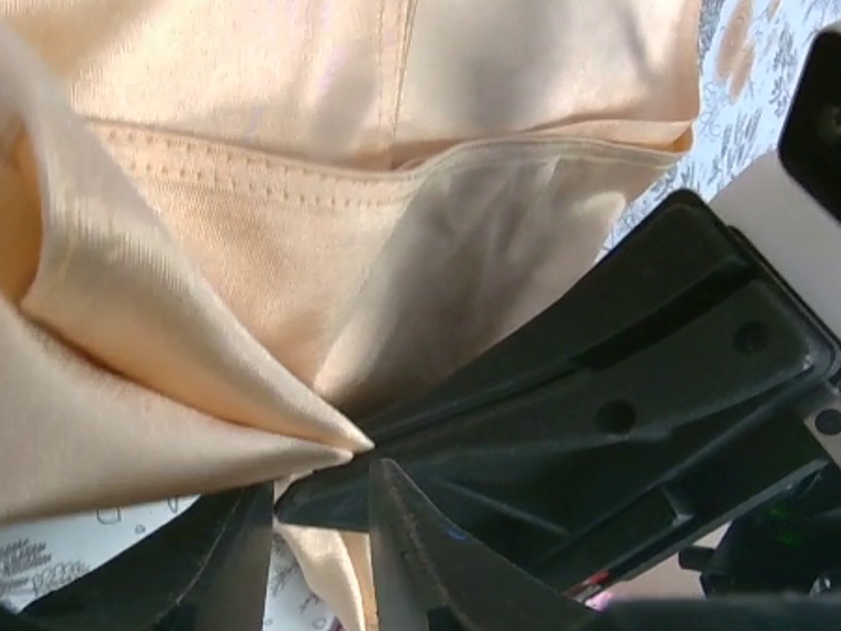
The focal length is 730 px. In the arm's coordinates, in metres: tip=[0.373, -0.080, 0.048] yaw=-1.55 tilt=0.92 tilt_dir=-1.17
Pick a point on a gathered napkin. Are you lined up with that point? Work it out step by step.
Gathered napkin: pixel (179, 198)
Spot straight below the gripper: (301, 461)
Error right in the image ≈ -0.006 m
Error up in the image ≈ 0.052 m
Image right, in the arm's axes = (cos(yaw), sin(yaw)) = (cos(-1.55), sin(-1.55)) = (0.021, -1.000)
Image up, in the arm's axes = (-sin(yaw), cos(yaw)) = (1.000, 0.021)
Move = error right · image right + error up · image up = -0.006 · (0.021, -1.000) + 0.052 · (1.000, 0.021) = (0.052, 0.007) m
Goal = tip + move = (0.373, -0.080) + (0.052, 0.007) = (0.425, -0.073) m
Length of the move = √(0.052² + 0.007²) = 0.052 m
Lined up (within 0.02 m)? 0.052 ≥ 0.02, so no
